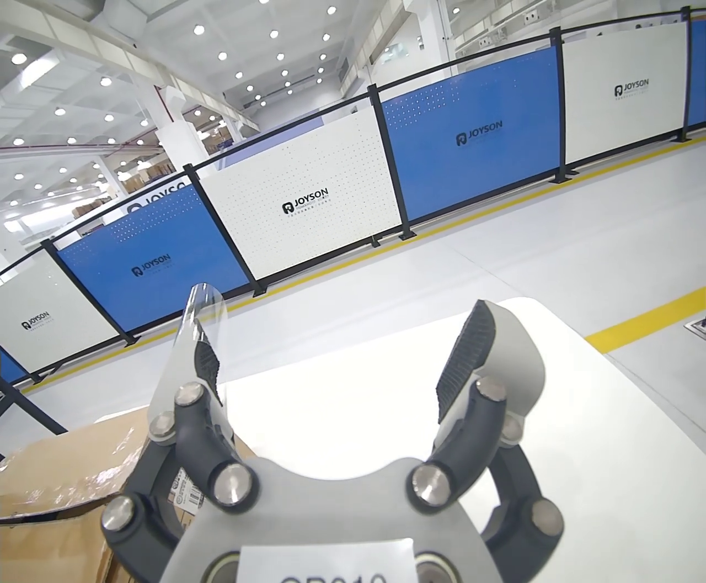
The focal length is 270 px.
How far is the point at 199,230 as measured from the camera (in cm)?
210.0

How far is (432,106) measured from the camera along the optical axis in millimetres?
1940

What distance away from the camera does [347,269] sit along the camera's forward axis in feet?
7.485

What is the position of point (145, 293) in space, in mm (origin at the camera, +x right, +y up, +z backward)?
(-1742, -22, -2315)

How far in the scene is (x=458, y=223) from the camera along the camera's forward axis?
89.19 inches

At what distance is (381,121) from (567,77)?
1.563 m

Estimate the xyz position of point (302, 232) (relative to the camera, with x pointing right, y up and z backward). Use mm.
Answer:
(-362, 511, -2357)

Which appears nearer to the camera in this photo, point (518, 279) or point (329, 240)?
point (518, 279)

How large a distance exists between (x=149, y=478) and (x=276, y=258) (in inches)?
97.28

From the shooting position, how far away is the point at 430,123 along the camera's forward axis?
6.576 ft

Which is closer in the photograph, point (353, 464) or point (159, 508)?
point (159, 508)

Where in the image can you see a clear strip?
(202, 309)

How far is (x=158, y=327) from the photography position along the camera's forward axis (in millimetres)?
2567

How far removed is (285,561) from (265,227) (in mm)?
2418

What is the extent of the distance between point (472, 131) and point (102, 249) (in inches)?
123.77

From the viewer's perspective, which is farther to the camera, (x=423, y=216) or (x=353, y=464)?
(x=423, y=216)

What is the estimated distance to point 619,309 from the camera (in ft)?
3.466

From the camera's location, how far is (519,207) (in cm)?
212.2
